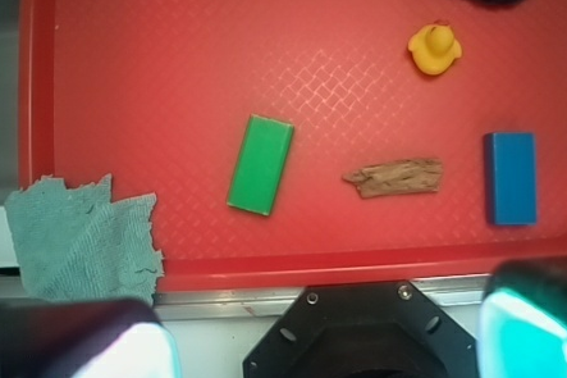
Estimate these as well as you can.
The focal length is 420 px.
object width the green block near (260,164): 2.8 cm
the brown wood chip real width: 2.1 cm
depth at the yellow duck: 26.2 cm
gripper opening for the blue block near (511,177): 3.2 cm
